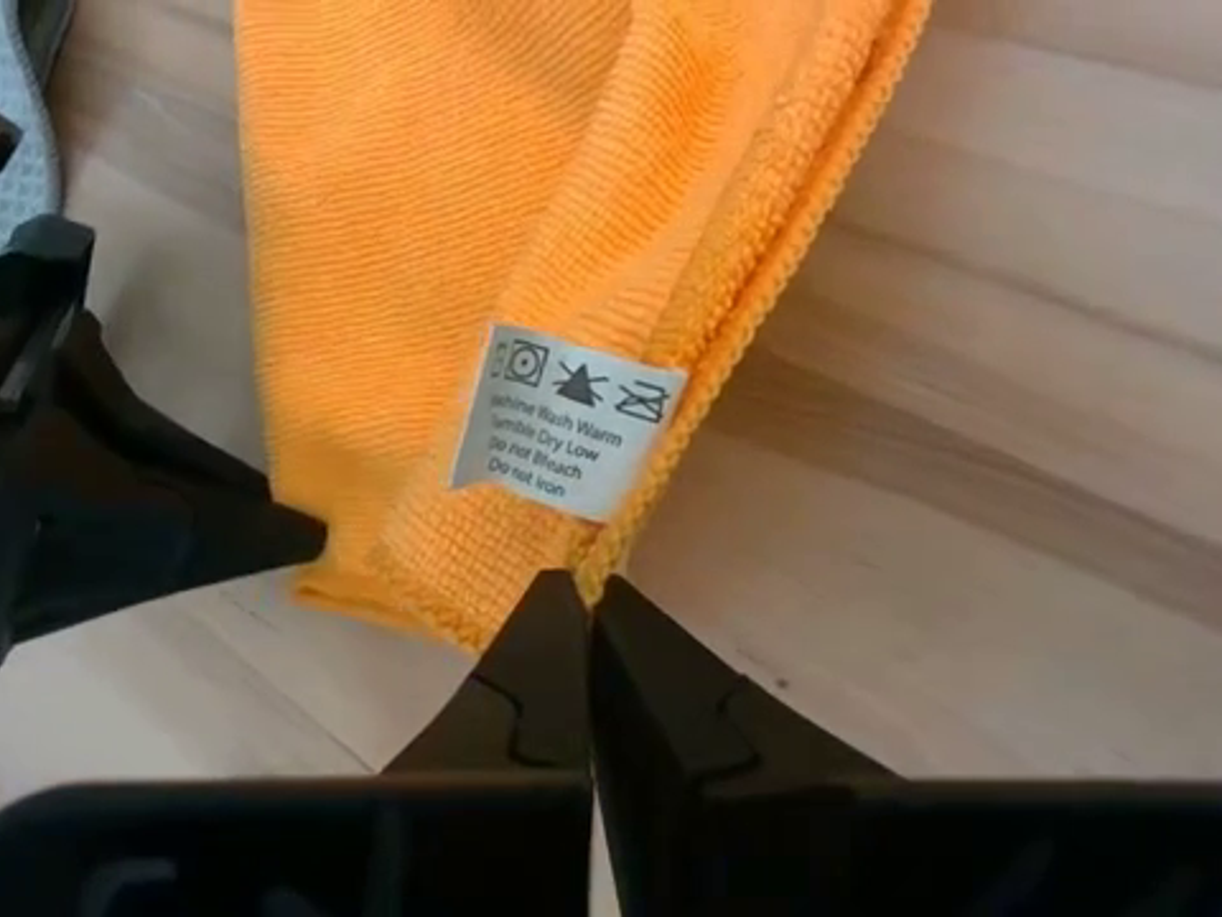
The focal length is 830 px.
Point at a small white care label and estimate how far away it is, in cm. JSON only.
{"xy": [571, 419], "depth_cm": 12.3}
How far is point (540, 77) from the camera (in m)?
0.181
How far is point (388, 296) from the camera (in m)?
0.200
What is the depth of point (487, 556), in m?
0.139
